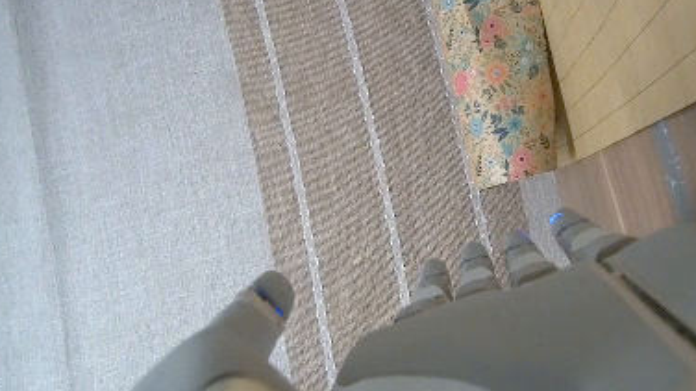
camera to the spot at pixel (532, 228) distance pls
Somewhere near 46.5 centimetres.
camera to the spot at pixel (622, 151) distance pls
Somewhere near 25.4 centimetres.
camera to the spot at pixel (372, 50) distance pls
Somewhere near 53.1 centimetres.
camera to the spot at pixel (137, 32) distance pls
Somewhere near 62.4 centimetres.
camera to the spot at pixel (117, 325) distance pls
Somewhere near 61.2 centimetres.
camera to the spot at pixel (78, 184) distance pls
Somewhere near 64.0 centimetres.
